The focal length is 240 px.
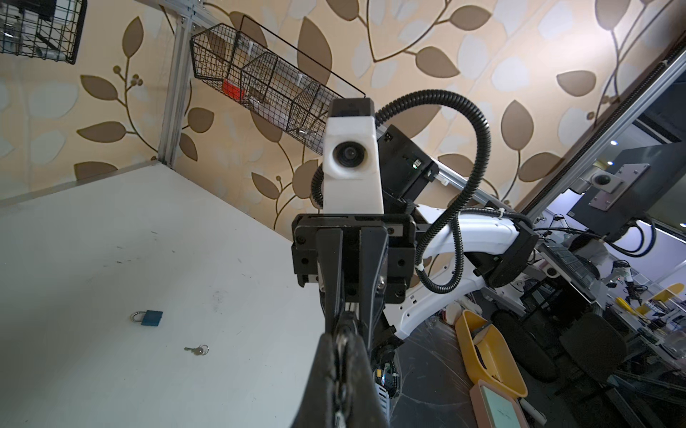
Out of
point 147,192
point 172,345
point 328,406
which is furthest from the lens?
point 147,192

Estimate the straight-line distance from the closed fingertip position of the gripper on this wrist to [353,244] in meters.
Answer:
0.096

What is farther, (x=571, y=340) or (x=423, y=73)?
(x=571, y=340)

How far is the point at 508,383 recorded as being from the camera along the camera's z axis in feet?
2.279

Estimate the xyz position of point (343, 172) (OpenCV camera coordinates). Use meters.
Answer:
(0.001, -0.025, 0.155)

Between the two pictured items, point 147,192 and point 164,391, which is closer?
point 164,391

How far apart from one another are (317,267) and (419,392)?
0.556m

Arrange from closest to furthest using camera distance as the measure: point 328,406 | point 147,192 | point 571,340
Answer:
1. point 328,406
2. point 147,192
3. point 571,340

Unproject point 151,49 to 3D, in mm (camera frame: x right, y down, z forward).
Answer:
(-474, -380, 591)

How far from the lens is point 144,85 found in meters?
0.618

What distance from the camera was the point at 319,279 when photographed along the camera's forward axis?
18.0cm

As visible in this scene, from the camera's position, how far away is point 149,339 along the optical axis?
15.71 inches

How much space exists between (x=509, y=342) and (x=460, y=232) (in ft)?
3.827

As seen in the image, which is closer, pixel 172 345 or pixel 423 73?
pixel 172 345

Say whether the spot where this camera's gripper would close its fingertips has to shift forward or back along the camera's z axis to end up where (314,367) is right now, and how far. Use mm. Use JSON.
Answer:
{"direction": "back", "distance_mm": 19}

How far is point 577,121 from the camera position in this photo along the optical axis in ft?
1.875

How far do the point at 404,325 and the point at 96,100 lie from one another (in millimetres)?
809

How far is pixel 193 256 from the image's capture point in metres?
0.556

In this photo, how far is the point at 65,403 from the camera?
0.308 meters

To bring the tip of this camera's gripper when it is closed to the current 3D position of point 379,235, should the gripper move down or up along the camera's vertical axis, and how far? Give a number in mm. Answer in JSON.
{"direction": "up", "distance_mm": 36}

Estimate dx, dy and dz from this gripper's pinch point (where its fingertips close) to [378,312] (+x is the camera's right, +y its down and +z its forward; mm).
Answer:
(26, 14, 73)

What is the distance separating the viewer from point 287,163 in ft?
2.458

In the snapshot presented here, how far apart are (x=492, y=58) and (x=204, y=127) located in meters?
0.815

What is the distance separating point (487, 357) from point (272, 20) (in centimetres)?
113.3

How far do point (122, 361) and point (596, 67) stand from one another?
3.435 ft

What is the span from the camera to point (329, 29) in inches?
23.31

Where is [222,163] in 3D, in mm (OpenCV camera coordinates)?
(-399, -153, 789)
